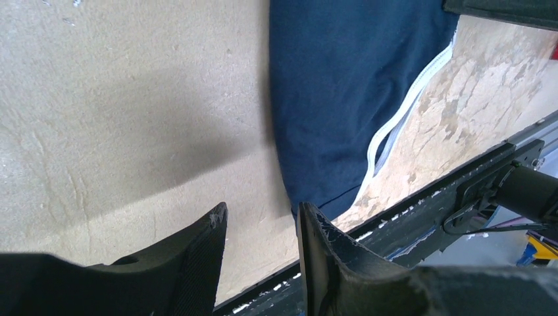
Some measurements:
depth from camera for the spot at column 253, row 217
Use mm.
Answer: roughly 205 millimetres
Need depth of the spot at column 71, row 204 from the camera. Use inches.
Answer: roughly 5 inches
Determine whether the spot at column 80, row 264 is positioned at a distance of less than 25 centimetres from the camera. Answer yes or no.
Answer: yes
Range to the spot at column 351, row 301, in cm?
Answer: roughly 5 centimetres
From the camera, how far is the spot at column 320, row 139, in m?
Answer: roughly 0.19 metres
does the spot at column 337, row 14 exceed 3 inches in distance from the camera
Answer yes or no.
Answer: yes
